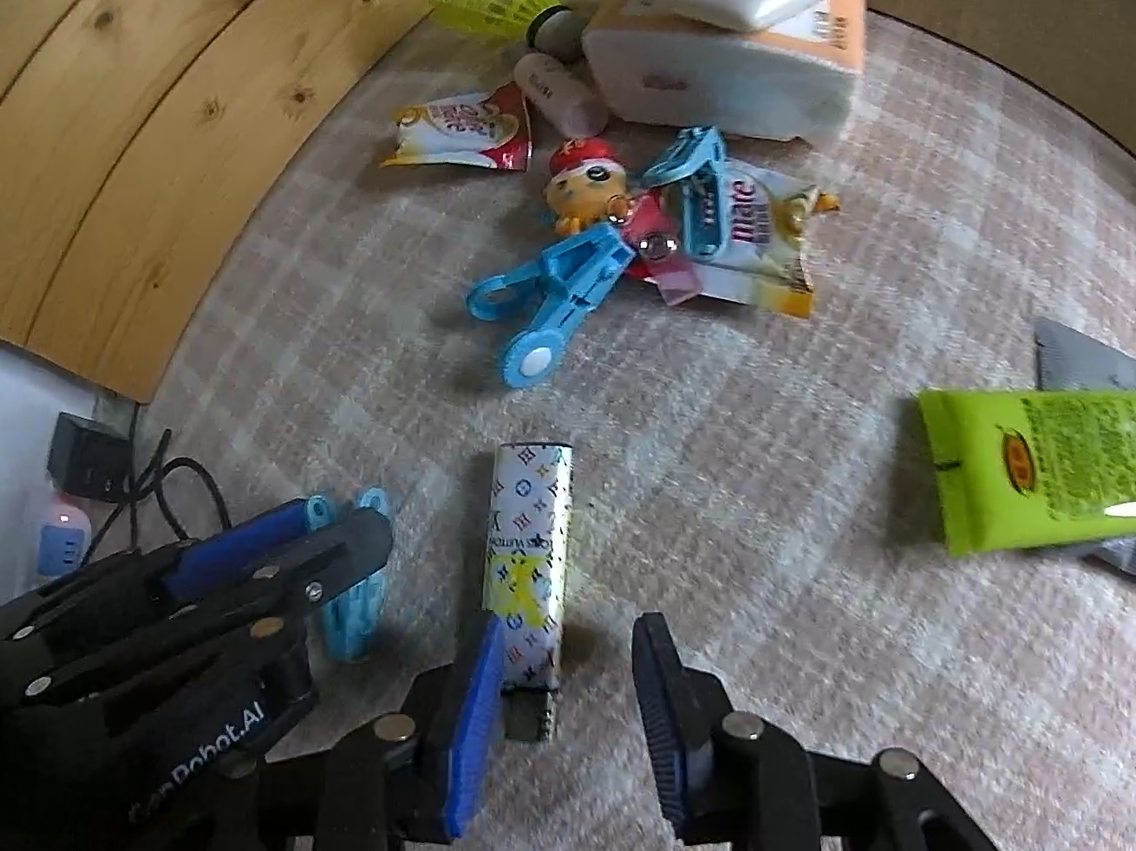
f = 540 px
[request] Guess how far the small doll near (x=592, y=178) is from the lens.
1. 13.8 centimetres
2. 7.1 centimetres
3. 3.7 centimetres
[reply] 1
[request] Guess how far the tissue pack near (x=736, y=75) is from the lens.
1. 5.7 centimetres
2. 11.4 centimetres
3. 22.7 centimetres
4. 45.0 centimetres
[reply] 2
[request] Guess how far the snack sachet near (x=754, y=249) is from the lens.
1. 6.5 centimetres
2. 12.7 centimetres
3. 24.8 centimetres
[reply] 2
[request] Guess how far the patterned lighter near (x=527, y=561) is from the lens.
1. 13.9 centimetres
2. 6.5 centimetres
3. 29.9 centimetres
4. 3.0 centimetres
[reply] 1
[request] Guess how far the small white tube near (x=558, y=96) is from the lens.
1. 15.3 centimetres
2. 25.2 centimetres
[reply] 1
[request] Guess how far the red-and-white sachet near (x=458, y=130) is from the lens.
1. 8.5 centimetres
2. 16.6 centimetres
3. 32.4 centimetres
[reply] 2
